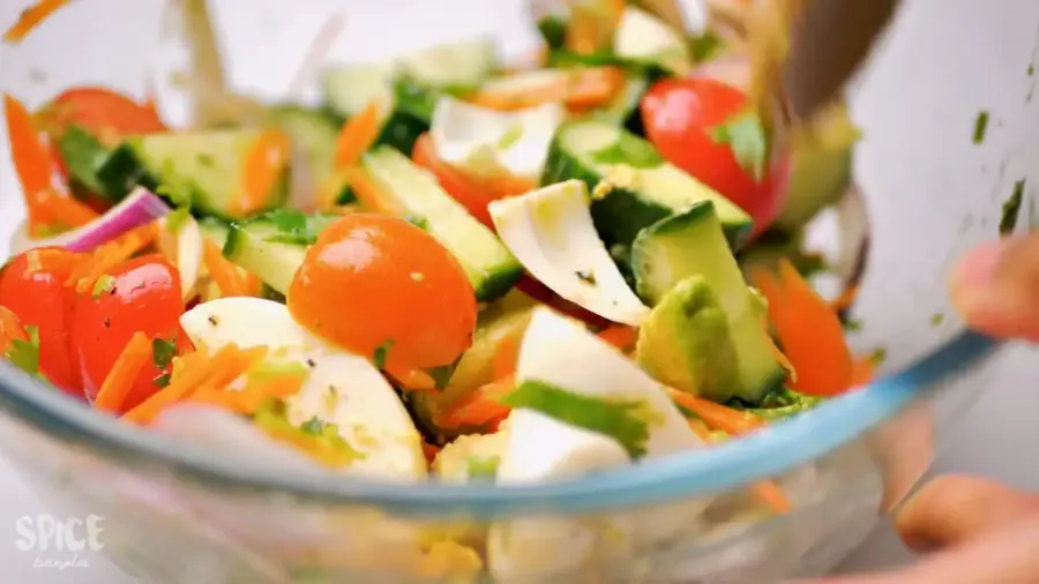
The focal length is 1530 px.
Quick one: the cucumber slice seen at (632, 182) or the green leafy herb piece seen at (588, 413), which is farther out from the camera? cucumber slice
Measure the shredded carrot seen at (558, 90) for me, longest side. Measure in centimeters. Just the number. 3.3
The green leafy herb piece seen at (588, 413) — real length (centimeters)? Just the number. 2.1
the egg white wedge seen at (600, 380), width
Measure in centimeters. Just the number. 2.5
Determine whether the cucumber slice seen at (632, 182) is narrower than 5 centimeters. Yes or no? Yes
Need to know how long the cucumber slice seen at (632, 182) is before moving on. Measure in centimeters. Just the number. 4.0
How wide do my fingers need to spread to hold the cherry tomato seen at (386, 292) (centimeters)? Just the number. 2.9
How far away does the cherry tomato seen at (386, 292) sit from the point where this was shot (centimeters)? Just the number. 24.3
